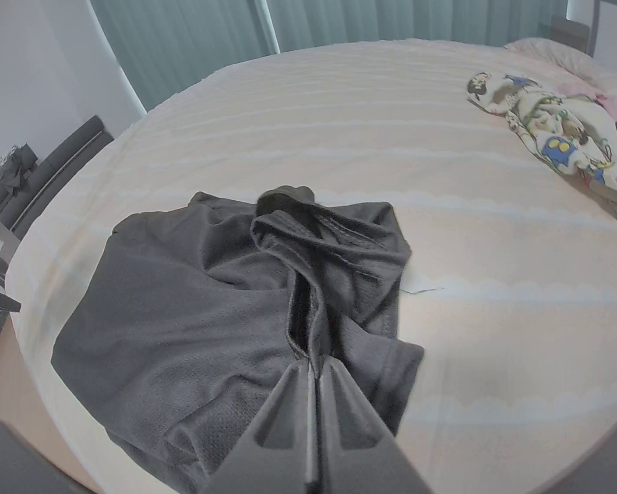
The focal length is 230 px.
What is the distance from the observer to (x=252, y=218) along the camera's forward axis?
0.148 m

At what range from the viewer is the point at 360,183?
20.5 cm

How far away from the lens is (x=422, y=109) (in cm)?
27.8

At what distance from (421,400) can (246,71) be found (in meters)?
1.071

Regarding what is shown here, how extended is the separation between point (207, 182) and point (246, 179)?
0.059 m

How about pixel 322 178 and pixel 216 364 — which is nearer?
pixel 216 364

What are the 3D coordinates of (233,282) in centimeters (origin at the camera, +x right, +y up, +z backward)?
(-4.6, -2.2, -13.5)

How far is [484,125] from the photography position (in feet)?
0.756

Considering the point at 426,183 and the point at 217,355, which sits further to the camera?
the point at 426,183

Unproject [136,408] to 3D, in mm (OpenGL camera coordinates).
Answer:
(-103, -97, -97)

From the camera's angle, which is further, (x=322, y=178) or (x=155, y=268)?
(x=322, y=178)

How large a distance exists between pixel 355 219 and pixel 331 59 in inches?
28.72

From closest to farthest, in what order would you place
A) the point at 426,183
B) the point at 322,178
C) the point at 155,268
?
the point at 155,268 < the point at 426,183 < the point at 322,178

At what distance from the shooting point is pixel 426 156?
21.1cm

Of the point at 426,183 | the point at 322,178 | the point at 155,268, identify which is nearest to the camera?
the point at 155,268

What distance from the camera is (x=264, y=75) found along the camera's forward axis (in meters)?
0.613

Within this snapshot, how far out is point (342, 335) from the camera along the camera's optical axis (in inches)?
4.42

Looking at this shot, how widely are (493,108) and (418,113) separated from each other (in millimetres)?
121

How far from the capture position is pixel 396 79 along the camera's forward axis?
376 mm

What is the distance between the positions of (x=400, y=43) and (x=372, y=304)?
3.494 feet

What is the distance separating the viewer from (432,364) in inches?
4.31

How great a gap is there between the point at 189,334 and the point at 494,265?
20.5 centimetres

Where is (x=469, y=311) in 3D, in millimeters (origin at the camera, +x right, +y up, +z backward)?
(100, -41, -120)
